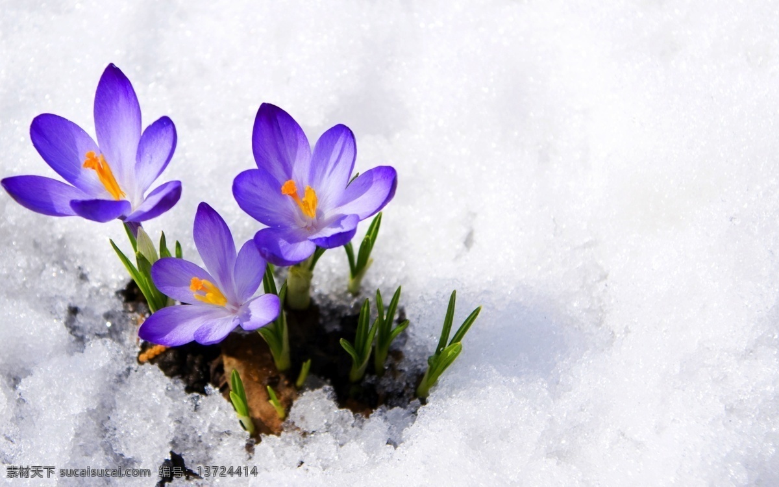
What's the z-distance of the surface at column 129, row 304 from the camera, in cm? 34.2 centimeters
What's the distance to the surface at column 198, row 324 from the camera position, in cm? 27.5 centimeters
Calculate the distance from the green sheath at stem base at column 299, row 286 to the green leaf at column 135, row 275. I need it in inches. 2.1 inches
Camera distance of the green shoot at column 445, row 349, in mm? 301 millimeters
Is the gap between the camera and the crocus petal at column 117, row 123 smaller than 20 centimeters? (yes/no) no
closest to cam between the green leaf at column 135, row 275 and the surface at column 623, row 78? the green leaf at column 135, row 275
